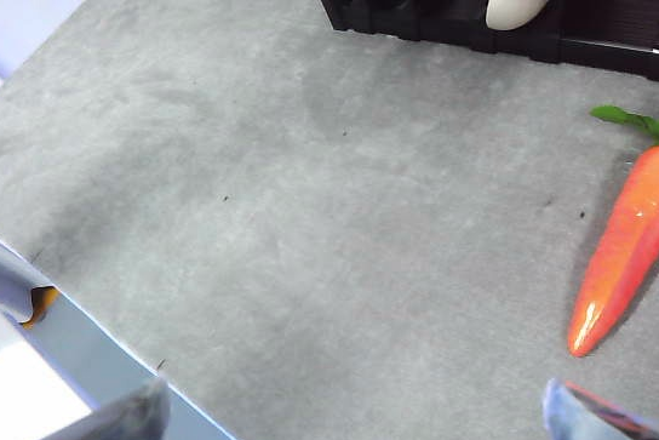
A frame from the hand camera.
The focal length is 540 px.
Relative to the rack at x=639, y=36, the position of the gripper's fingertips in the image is lower.
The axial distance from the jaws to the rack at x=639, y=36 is 33.6 cm.
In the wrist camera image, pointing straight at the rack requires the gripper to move up.
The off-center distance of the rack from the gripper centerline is 20.9 cm to the right.
